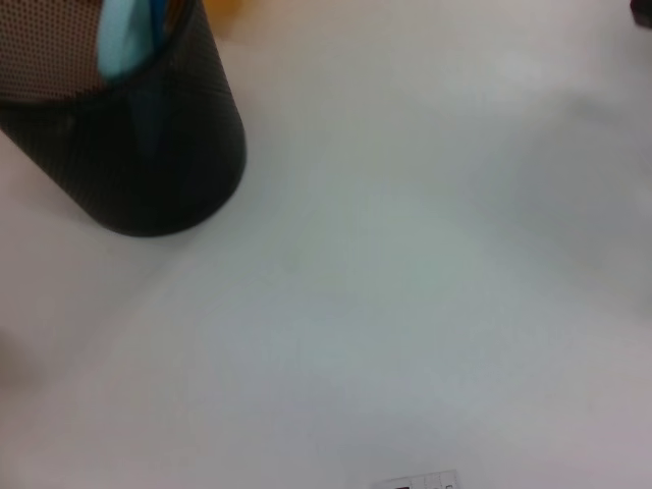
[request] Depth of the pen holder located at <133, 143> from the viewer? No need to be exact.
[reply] 20 centimetres
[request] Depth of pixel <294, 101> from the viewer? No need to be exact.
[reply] 29 centimetres
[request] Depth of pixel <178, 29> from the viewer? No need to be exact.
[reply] 18 centimetres
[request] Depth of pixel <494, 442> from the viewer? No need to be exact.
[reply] 23 centimetres
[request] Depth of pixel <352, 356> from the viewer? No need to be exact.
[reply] 24 centimetres
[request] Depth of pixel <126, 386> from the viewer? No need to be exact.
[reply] 25 centimetres
